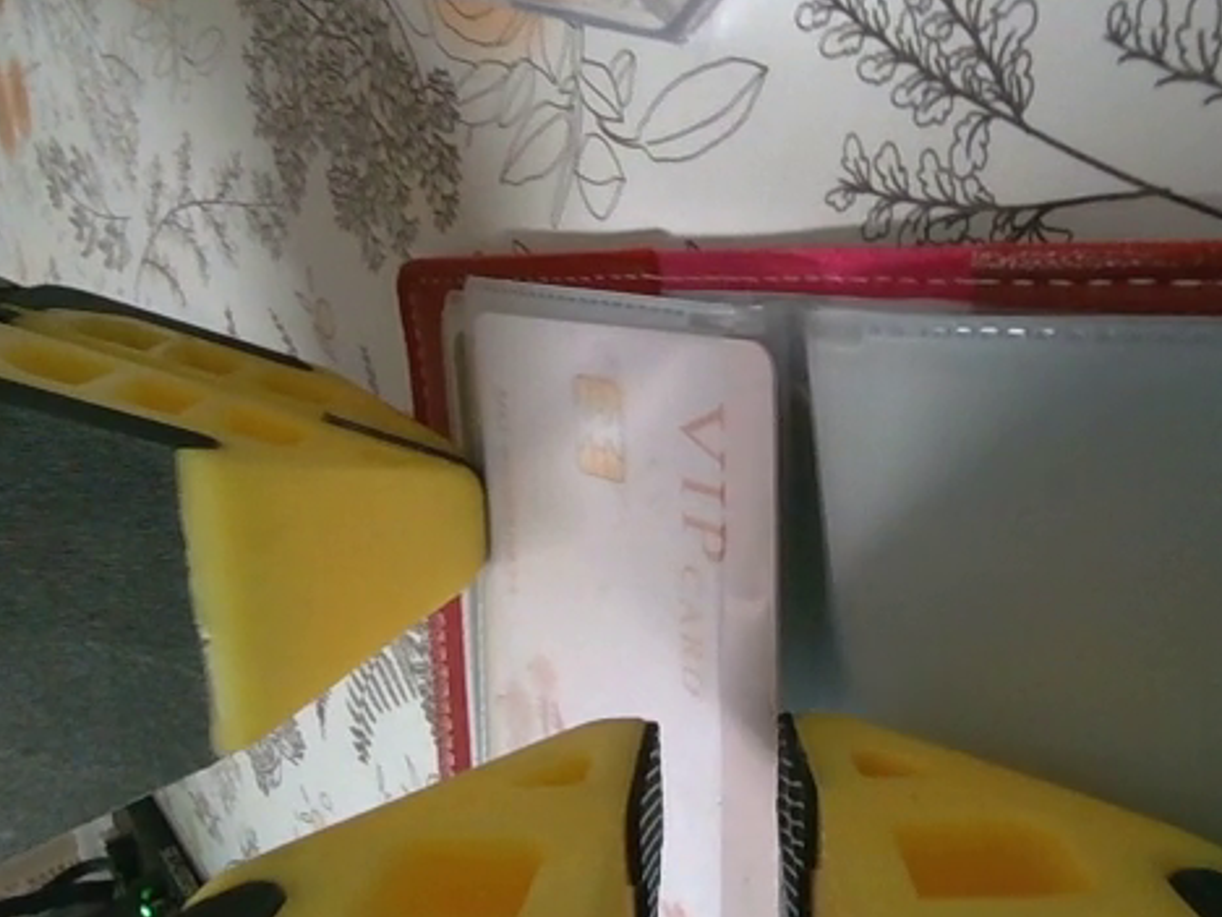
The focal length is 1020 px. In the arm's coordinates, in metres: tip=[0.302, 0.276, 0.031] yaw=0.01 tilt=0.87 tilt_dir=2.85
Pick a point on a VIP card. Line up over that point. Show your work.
VIP card: at (648, 531)
Going straight down, the gripper lands at: (752, 744)
Gap right in the image ≈ -0.017 m
Gap up in the image ≈ 0.016 m
Image right, in the arm's axes = (cos(yaw), sin(yaw)) = (cos(0.01), sin(0.01)) = (1.000, 0.010)
Image up, in the arm's axes = (-sin(yaw), cos(yaw)) = (-0.010, 1.000)
Move = gap right × image right + gap up × image up = -0.017 × (1.000, 0.010) + 0.016 × (-0.010, 1.000) = (-0.017, 0.016) m
New position = tip + move = (0.302, 0.276) + (-0.017, 0.016) = (0.285, 0.292) m
Length of the move = √((-0.017)² + 0.016²) = 0.023 m
Lined up to begin with (within 0.02 m)? 0.023 ≥ 0.02, so no
